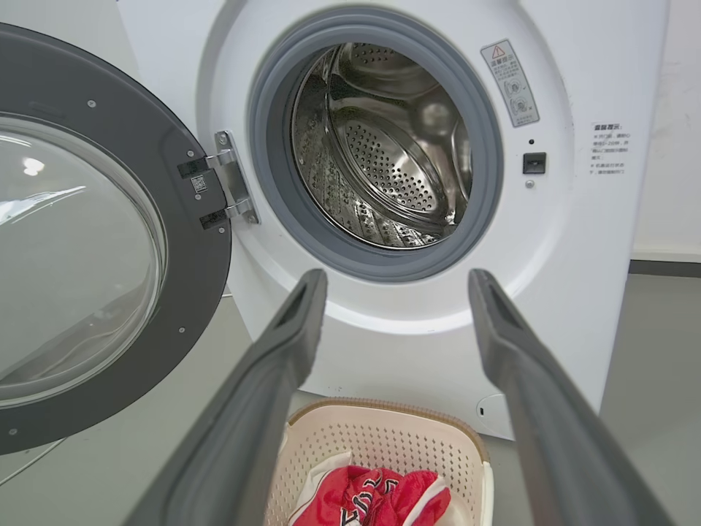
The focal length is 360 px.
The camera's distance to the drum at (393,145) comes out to 81.0cm.
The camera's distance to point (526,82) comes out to 32.4cm.
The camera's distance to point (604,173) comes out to 31.4cm.
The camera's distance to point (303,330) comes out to 9.2cm.
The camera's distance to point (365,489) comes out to 51.3cm.
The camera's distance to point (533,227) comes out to 38.8cm.
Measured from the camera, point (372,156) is 84.5cm away.
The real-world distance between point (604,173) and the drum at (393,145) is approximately 54.7cm.
